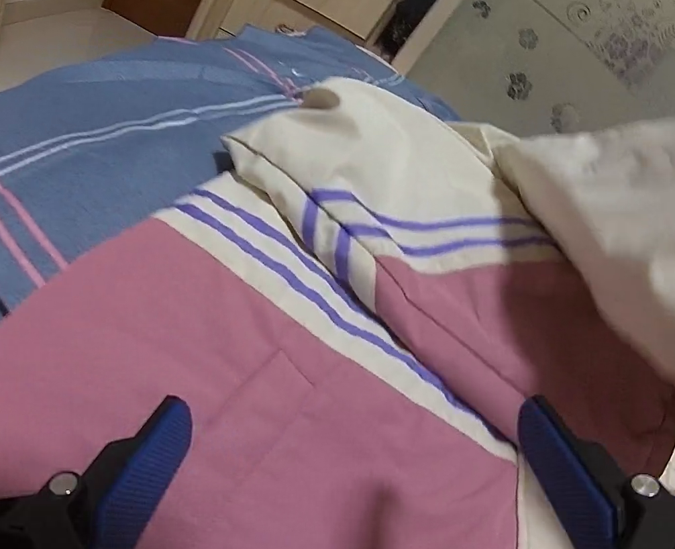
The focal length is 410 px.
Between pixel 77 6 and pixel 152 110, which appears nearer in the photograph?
pixel 152 110

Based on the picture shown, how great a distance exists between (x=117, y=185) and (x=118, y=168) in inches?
0.61

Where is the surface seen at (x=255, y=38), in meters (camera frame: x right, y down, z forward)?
(-0.131, -0.373, 0.569)

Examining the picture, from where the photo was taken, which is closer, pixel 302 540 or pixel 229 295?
pixel 302 540

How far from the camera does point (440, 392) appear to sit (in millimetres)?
208

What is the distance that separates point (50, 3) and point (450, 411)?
2.056 m

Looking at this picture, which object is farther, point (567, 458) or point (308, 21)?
point (308, 21)

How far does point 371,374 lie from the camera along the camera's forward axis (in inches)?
7.42

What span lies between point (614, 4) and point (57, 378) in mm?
1279

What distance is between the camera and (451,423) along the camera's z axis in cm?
19.6

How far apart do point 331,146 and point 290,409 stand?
171 millimetres

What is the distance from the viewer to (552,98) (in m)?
0.947

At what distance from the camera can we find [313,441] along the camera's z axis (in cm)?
14.7

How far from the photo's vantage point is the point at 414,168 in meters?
0.272

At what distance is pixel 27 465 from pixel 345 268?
17.6cm

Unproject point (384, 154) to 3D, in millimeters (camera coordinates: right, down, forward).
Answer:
(31, -80, 266)

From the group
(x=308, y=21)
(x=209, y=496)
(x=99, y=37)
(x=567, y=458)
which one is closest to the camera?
(x=567, y=458)

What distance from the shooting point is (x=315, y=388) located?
0.165 meters

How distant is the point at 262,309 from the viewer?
177 millimetres

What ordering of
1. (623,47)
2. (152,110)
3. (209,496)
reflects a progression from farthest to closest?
(623,47) → (152,110) → (209,496)

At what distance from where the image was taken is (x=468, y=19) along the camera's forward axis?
89.1 cm

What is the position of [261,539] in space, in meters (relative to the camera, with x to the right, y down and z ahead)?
(-0.025, 0.085, 0.112)

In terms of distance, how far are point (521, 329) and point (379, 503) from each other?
0.455ft
